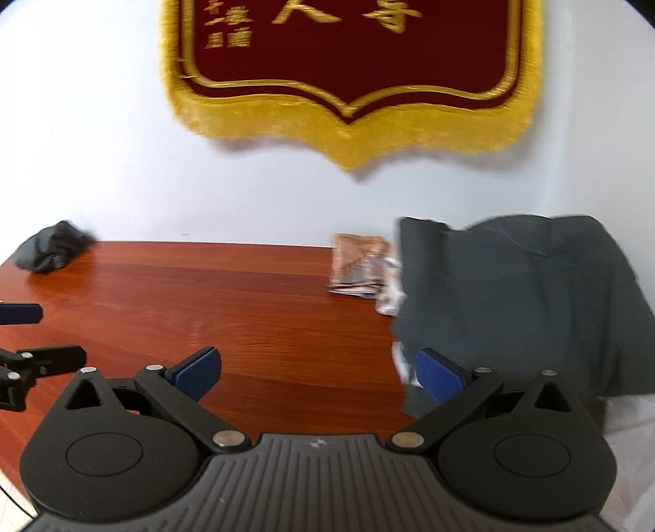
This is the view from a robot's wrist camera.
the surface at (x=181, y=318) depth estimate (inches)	20.3
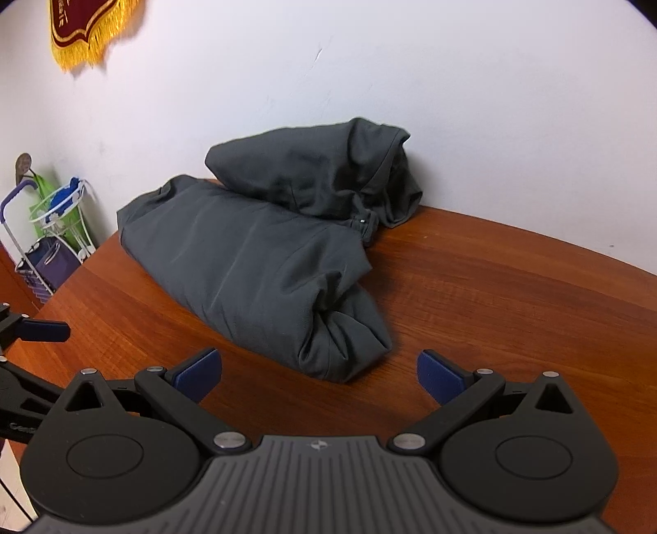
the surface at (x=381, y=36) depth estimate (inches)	13.2
